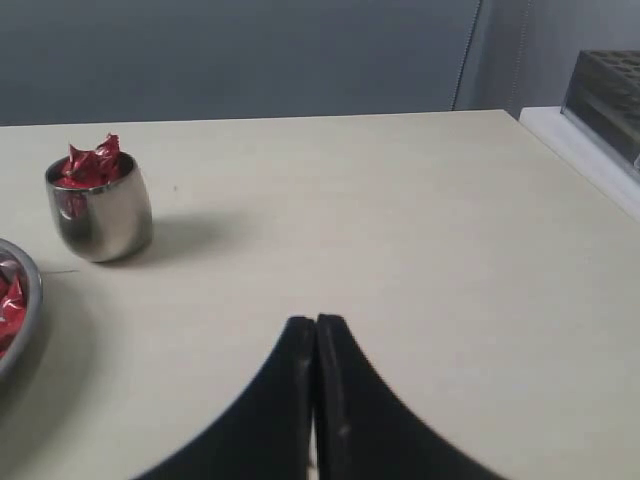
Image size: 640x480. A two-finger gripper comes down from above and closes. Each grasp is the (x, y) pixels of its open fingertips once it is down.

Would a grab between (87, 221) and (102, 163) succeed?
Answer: Yes

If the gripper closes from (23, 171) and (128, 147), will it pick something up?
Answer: No

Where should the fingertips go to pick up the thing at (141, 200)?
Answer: [[38, 204], [150, 173]]

